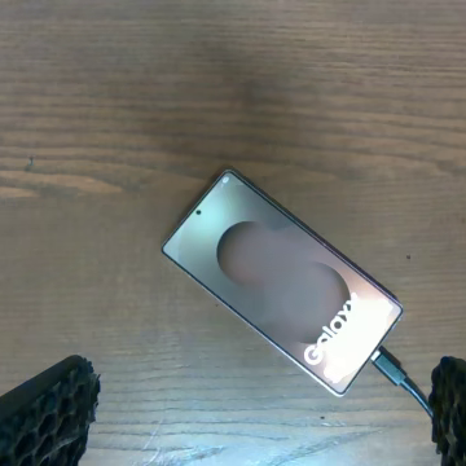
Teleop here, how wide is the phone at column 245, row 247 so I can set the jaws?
7.8 centimetres.
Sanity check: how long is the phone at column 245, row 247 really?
16.2 centimetres.
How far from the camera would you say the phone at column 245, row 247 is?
29.5 centimetres.
